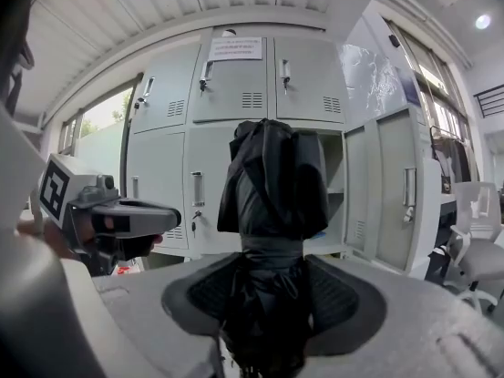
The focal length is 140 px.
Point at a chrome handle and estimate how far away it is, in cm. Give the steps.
Pixel: (197, 176)
Edge pixels: (197, 171), (198, 206)
Span in pixels = √((198 − 197)² + (206 − 171)²) = 35 px
Actual span ≈ 10.9 cm
Depth = focal length × actual span ÷ span in pixels = 140 × 10.9 ÷ 35 = 43.6 cm
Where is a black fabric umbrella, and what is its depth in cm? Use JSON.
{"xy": [273, 202], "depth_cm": 9.5}
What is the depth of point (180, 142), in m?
0.414
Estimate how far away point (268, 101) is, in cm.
42.8
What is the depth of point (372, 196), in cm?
35.4
